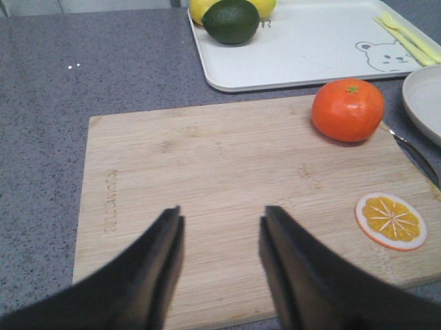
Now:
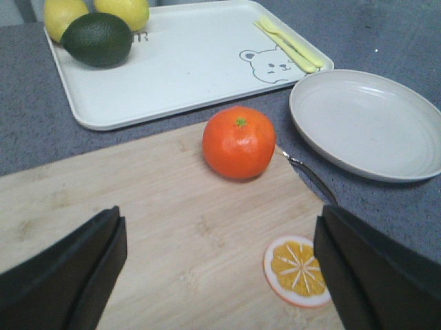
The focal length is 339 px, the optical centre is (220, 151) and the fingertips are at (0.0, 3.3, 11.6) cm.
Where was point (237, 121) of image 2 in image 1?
[349, 88]
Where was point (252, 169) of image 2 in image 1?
[357, 133]
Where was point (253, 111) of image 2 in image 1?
[365, 83]
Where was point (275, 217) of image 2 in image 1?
[373, 178]
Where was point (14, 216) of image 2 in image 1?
[160, 136]
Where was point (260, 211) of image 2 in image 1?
[358, 170]
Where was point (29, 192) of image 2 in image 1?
[170, 123]
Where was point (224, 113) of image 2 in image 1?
[337, 81]
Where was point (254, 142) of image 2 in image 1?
[363, 107]
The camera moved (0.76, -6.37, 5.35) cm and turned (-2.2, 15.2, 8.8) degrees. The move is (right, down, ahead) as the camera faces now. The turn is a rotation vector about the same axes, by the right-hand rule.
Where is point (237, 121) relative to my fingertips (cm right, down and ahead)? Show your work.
Same point in image 1: (349, 88)
Lens distortion: small
With the camera's turn undone = (349, 88) rotated by (2.2, -15.2, -8.8) degrees = (243, 67)
Disparity in y = 67 - 121 = -54 px
Pixels from centre = 67 - 151 = -84 px
Depth = (focal length * move down - pixels from centre * move ahead) / disparity = (339 * (-6.37) - (-84) * 5.35) / (-54) = (-2159.43 - (-449.4)) / (-54) = -1710.03 / (-54) = 31.7 cm
Right of the camera = (x - centre x) * depth / focal length = (237 - 220) * 31.7 / 339 = 1.6 cm
Down from the camera = (y - centre y) * depth / focal length = (121 - 151) * 31.7 / 339 = -2.8 cm
Offset = (right, down, depth) - fingertips = (1.6, -2.8, 31.7) - (0.0, 3.3, 11.6) = (1.6, -6.1, 20.1) cm
Is that point where the fingertips would close? no
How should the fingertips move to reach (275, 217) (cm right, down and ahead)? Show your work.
Same point in image 1: (373, 178)
Lens distortion: small
With the camera's turn undone = (373, 178) rotated by (2.2, -15.2, -8.8) degrees = (276, 148)
Disparity in y = 148 - 217 = -69 px
Pixels from centre = 148 - 151 = -3 px
Depth = (focal length * move down - pixels from centre * move ahead) / disparity = (339 * (-6.37) - (-3) * 5.35) / (-69) = (-2159.43 - (-16.05)) / (-69) = -2143.38 / (-69) = 31.1 cm
Right of the camera = (x - centre x) * depth / focal length = (275 - 220) * 31.1 / 339 = 5.0 cm
Down from the camera = (y - centre y) * depth / focal length = (217 - 151) * 31.1 / 339 = 6.1 cm
Offset = (right, down, depth) - fingertips = (5.0, 6.1, 31.1) - (0.0, 3.3, 11.6) = (5.0, 2.8, 19.5) cm
Is that point where the fingertips would close? no
